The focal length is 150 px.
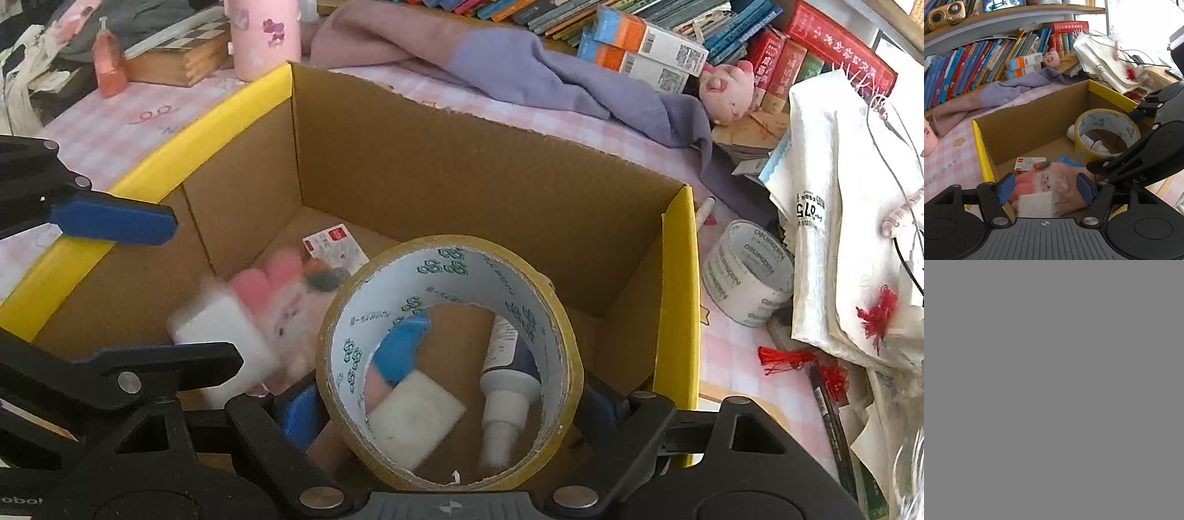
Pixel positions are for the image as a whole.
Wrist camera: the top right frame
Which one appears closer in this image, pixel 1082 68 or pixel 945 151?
pixel 945 151

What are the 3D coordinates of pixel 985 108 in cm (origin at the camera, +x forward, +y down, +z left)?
(47.8, -7.3, 22.8)

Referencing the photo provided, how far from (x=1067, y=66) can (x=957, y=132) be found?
481 mm

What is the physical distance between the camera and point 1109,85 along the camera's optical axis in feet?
1.501

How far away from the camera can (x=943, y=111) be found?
0.418 meters

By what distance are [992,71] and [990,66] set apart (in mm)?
28

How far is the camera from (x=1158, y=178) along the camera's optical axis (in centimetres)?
9.3

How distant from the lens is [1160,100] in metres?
0.150

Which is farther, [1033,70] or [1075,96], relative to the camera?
[1033,70]

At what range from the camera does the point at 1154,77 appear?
41.1 centimetres

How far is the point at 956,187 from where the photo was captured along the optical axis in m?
0.080

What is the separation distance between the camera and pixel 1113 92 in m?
0.253

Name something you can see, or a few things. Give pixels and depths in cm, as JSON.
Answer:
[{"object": "box", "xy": [1029, 120], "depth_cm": 27.7}, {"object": "pink plush", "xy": [1043, 182], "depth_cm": 22.4}, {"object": "white charger", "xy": [1035, 205], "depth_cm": 20.1}]

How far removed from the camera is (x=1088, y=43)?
51.4 cm

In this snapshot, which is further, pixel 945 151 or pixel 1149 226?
pixel 945 151

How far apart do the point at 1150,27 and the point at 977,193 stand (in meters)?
1.921

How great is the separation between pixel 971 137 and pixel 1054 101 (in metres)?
0.251

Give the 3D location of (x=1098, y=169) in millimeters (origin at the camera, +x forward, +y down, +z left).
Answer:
(164, 44, -50)
